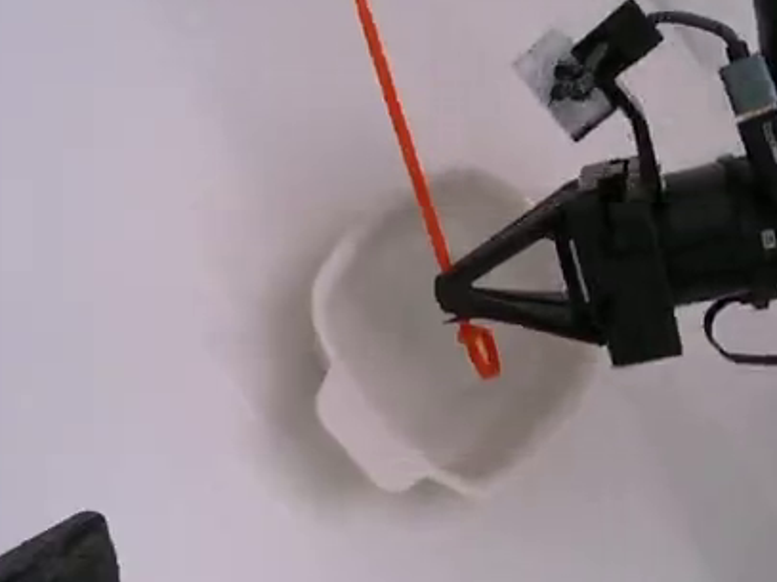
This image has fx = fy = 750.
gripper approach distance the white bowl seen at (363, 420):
194 millimetres
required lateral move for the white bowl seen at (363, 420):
left
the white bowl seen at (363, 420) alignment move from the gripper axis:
left 50 millimetres, down 126 millimetres
